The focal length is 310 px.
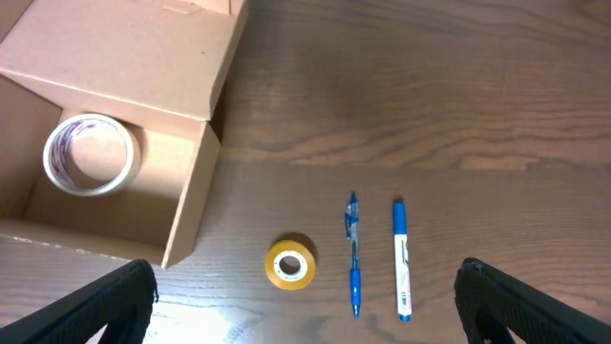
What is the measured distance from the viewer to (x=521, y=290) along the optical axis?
0.232ft

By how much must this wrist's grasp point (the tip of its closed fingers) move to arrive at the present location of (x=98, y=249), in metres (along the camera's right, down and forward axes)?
(-0.172, 0.032, 0.165)

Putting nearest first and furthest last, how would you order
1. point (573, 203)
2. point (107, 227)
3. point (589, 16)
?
point (107, 227)
point (573, 203)
point (589, 16)

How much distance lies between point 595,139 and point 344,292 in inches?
16.61

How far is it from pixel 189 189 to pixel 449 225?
0.32 meters

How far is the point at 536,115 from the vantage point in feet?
1.42

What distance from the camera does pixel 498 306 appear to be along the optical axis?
0.07m

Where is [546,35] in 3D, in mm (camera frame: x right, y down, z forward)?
(360, -199, 453)

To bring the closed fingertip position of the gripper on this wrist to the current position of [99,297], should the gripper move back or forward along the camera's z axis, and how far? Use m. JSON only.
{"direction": "back", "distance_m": 0.023}

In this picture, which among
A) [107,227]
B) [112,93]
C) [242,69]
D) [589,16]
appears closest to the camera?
[112,93]

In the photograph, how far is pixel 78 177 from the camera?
1.140 feet

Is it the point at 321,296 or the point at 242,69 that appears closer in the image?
the point at 321,296

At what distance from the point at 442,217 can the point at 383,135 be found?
130mm

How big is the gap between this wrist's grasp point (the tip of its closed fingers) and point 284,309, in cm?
29.4

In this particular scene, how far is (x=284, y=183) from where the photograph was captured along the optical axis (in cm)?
37.8

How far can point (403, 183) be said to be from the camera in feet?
1.30

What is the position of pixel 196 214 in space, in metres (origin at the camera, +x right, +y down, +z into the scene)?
(-0.109, 0.045, 0.316)

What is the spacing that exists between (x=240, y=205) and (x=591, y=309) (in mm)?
477

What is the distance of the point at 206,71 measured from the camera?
0.29 m

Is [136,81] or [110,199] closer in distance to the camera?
[136,81]

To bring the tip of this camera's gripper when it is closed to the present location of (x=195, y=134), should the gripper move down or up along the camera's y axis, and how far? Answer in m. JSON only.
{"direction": "up", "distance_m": 0.074}

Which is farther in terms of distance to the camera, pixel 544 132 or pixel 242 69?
pixel 544 132

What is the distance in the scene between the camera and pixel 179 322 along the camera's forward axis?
1.130 ft

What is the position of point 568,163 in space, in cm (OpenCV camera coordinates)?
(37.2, -0.9, 43.0)

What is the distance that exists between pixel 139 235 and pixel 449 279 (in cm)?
37.6

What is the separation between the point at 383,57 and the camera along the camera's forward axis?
16.39 inches

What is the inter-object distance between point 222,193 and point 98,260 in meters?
0.15
